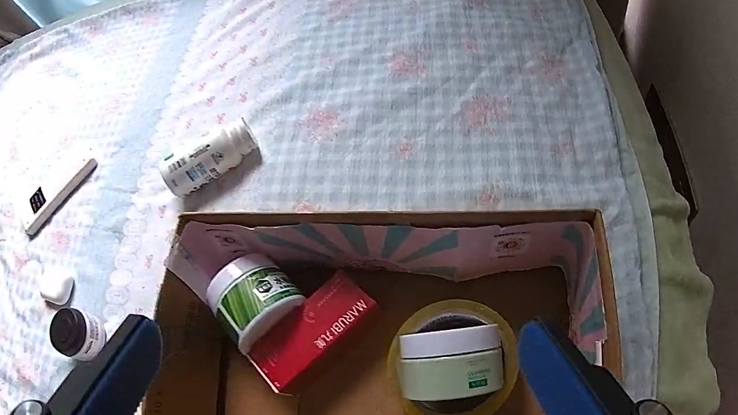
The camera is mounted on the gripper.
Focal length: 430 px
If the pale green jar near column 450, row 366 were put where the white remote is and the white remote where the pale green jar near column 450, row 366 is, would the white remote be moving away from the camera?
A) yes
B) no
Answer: B) no
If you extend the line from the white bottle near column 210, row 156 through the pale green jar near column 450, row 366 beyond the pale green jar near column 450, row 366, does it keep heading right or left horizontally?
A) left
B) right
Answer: B) right
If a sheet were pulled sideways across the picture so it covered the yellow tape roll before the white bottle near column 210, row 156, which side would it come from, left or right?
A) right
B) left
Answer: A) right
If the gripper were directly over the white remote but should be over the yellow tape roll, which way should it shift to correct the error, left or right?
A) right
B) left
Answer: A) right
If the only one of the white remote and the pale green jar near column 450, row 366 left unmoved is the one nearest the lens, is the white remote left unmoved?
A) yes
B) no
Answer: B) no
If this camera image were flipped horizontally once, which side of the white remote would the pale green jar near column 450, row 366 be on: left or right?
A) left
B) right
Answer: A) left
